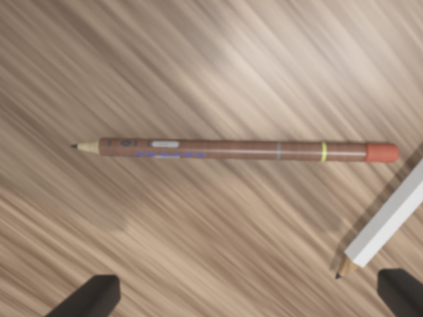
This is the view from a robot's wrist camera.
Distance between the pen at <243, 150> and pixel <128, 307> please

10.4 centimetres

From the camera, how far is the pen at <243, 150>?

11.4 centimetres

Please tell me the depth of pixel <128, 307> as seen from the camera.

15.8 centimetres

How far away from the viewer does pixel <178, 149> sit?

11.7 centimetres

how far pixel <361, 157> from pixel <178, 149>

6.8 centimetres

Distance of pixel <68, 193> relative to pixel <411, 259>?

15.3 centimetres

